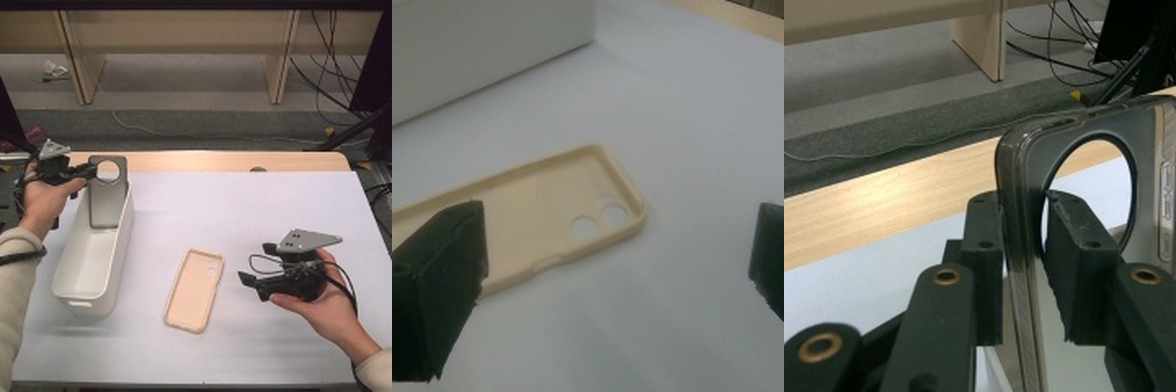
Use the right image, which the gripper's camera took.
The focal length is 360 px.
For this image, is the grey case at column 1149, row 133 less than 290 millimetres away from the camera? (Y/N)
Y.
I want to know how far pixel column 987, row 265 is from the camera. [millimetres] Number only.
77
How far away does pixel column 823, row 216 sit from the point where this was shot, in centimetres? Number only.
31.0
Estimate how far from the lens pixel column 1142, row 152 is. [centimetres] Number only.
12.0
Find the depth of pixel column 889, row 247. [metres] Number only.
0.262
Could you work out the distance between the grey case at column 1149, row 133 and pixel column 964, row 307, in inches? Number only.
3.6
